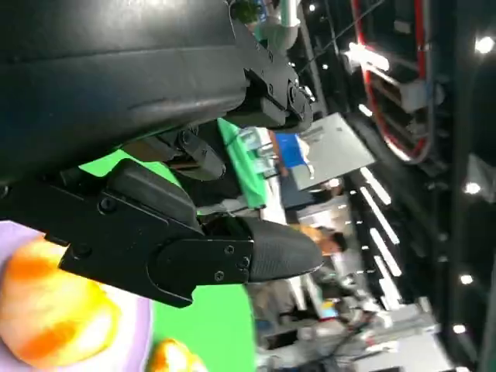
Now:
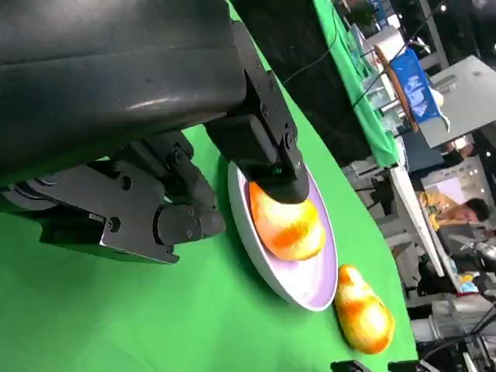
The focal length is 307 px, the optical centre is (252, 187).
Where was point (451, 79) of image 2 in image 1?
[319, 130]
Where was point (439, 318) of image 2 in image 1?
[303, 344]
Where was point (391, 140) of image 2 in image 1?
[262, 182]
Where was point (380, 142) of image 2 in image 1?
[251, 183]
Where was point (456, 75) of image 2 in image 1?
[323, 128]
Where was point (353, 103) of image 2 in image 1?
[227, 143]
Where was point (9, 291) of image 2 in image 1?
out of view
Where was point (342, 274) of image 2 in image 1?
[157, 355]
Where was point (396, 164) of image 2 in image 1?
[264, 205]
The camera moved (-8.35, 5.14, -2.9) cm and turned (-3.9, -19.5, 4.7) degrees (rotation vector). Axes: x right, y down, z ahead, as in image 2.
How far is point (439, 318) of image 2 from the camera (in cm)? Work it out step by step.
Match in image 1: (303, 344)
Lens distortion: small
Corrected for the turn = (303, 344) rotated by (3.9, 19.5, -4.7) degrees = (432, 327)
Shift in y = 327 - 318 = 9 px, too small to triangulate
Depth ≈ 228.5 cm
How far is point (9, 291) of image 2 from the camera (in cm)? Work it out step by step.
Match in image 1: out of view, so can't triangulate
Depth ≈ 11.9 cm
